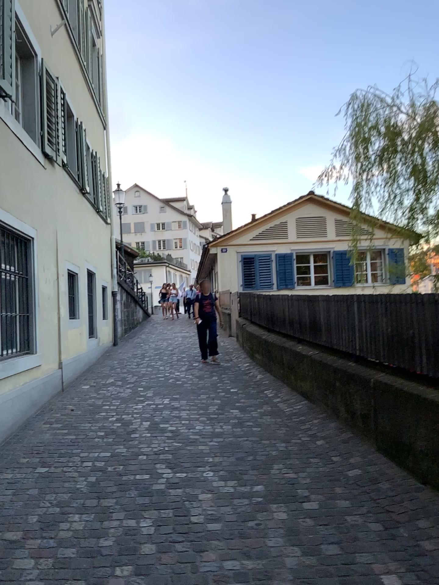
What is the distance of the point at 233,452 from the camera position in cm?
415

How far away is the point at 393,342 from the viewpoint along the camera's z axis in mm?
3873

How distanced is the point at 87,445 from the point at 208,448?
3.49ft

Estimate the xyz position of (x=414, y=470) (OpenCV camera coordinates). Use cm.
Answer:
(136, 129, 340)

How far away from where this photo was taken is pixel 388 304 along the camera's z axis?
3932 mm

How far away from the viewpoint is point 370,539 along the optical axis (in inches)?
107

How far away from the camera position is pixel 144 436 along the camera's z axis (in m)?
4.56

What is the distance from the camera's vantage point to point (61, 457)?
3.99 meters

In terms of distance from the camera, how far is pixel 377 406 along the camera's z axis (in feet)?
13.2

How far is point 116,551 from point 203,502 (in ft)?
2.34

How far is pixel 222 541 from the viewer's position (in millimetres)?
2707

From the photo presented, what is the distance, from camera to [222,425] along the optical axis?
4973mm

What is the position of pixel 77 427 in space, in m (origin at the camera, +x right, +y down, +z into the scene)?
(-1.39, 1.39, 4.80)

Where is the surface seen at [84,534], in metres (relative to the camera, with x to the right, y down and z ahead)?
(-0.77, 1.42, 2.79)

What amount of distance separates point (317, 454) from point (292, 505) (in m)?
0.99
